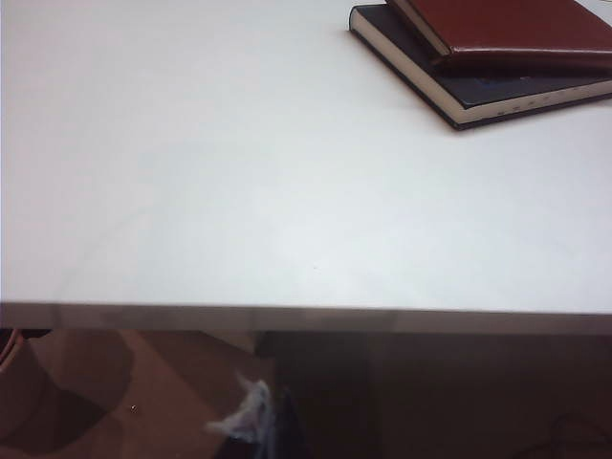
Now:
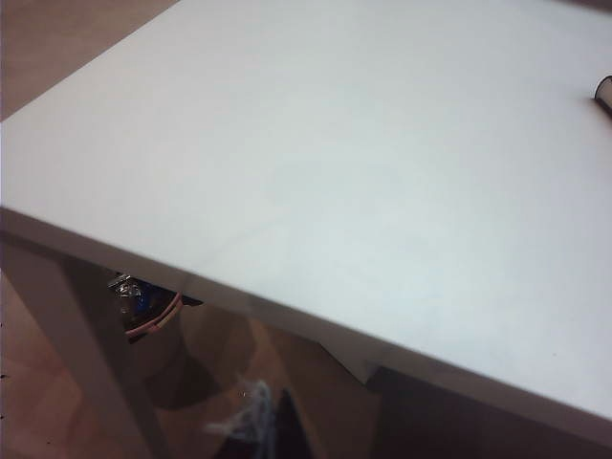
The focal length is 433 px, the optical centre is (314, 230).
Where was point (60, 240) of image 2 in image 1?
out of view
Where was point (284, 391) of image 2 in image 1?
[175, 389]
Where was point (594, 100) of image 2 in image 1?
[349, 32]
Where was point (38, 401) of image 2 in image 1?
out of view
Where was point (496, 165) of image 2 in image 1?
[259, 109]
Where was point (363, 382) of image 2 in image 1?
[252, 351]
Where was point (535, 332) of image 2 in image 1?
[298, 252]
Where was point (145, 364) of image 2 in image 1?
[8, 415]
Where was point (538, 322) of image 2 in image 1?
[301, 242]
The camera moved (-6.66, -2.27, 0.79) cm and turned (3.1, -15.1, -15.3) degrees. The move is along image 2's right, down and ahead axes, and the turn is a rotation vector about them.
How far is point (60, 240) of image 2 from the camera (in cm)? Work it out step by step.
Match in image 1: out of view, so can't triangulate
Depth by eye ≈ 24.3 cm
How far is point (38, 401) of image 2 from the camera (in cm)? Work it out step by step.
Match in image 1: out of view, so can't triangulate
Depth by eye ≈ 87.9 cm
